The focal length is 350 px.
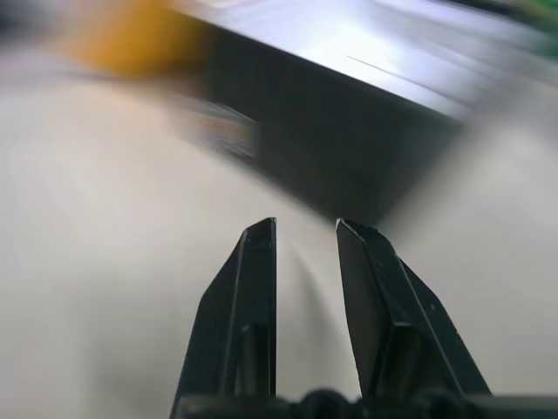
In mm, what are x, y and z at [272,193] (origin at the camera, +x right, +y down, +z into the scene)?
(-3, -9, 176)

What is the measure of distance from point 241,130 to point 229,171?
0.025m

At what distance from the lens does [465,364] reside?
0.059 meters

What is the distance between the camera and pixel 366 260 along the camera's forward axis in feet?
0.243

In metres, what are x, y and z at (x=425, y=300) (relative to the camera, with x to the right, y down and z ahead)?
(0.028, 0.017, 0.066)

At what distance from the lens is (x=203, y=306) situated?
66mm

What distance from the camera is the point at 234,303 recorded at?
65mm

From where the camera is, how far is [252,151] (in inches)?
7.47

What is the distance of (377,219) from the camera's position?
0.164 meters

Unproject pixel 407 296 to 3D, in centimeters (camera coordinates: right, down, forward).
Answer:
(2.5, 1.6, 6.6)

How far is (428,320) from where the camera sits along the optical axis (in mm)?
63

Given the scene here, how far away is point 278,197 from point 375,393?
115 millimetres

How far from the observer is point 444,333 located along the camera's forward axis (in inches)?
2.44

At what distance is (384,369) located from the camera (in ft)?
0.219
